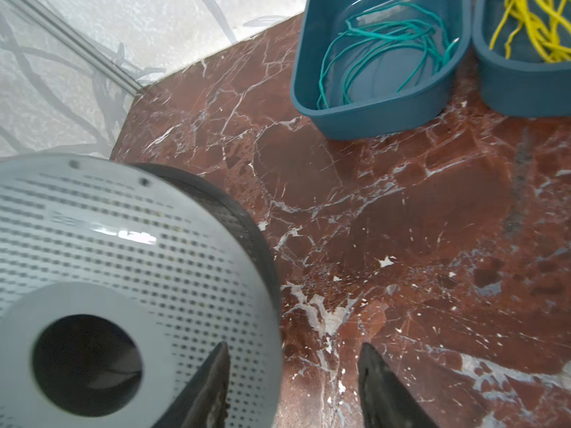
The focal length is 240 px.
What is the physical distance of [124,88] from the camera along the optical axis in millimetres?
723

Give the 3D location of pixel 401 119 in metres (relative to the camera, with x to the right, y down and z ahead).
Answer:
(0.111, -0.085, 0.229)

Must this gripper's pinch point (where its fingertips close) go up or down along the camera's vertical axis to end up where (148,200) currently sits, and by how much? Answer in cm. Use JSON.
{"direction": "up", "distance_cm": 5.7}

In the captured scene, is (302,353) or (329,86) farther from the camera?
(329,86)

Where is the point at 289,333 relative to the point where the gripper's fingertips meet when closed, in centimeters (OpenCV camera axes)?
(0.4, 6.5, 15.5)

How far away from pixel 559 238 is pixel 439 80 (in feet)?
0.460

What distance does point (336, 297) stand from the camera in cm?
23.7

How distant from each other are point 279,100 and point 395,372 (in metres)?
0.355

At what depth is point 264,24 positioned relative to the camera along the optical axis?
497 mm

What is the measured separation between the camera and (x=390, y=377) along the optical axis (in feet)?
0.236

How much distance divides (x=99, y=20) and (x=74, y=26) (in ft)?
0.291

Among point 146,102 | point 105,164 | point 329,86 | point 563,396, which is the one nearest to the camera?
point 105,164

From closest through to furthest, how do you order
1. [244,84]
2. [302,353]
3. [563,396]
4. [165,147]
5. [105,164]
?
[105,164] < [563,396] < [302,353] < [244,84] < [165,147]

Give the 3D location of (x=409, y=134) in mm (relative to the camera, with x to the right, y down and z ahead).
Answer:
(132, -79, 253)

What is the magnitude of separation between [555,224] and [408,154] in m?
0.122

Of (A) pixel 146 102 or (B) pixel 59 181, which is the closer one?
(B) pixel 59 181

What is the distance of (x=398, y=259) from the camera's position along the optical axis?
0.721 ft

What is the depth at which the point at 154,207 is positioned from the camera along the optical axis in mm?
110

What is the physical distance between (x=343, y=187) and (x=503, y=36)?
199 mm

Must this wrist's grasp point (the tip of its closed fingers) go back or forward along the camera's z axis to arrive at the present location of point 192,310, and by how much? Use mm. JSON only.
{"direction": "forward", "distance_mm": 21}

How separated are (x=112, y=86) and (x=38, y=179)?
78.5 cm

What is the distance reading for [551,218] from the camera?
6.96 inches

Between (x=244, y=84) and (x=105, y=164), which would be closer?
(x=105, y=164)

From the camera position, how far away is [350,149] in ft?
0.931

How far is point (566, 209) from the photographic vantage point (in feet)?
0.571

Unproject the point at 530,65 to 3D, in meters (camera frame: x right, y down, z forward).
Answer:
(0.164, -0.093, 0.158)

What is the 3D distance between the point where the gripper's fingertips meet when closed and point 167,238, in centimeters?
7.0
